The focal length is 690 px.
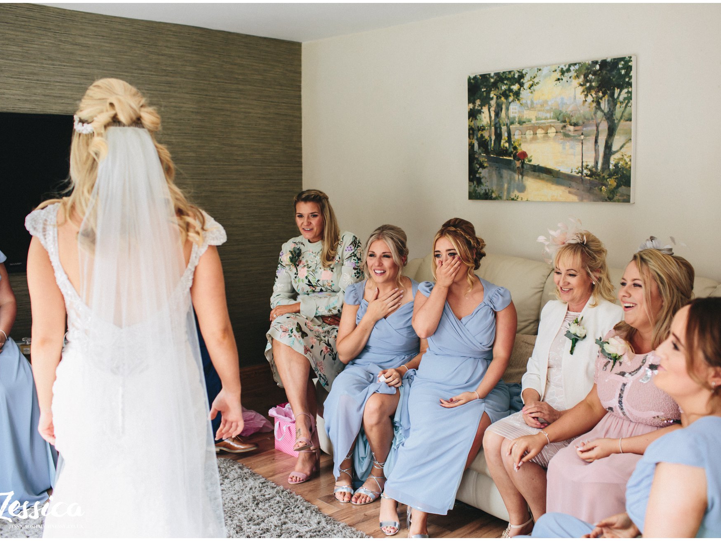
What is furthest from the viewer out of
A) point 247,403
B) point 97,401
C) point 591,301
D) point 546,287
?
point 247,403

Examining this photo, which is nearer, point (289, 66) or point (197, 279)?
point (197, 279)

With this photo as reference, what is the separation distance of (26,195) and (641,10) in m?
3.21

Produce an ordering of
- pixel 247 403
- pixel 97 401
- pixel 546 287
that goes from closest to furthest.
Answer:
pixel 97 401
pixel 546 287
pixel 247 403

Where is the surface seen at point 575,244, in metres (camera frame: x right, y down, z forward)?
(0.81, -0.10, 2.59)

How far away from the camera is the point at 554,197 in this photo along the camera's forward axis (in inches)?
139

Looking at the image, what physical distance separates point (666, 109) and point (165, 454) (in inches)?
101

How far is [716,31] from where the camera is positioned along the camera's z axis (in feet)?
9.45

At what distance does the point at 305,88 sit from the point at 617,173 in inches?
93.8

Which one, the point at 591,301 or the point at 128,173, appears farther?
the point at 591,301

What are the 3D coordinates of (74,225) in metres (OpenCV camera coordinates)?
(-0.75, -0.12, 1.82)

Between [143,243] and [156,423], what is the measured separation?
1.60 feet

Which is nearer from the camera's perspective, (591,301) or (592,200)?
(591,301)

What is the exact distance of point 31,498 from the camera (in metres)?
2.92

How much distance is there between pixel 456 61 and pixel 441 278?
5.40 feet

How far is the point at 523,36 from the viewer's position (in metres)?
3.57

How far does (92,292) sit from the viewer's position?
5.94 ft

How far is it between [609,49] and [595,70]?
11 cm

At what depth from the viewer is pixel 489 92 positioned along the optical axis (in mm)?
3733

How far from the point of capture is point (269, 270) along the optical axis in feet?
15.6

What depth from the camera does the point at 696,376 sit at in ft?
4.69

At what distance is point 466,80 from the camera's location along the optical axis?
3.85 metres

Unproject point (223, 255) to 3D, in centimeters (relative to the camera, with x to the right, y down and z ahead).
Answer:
(-90, -10, 451)
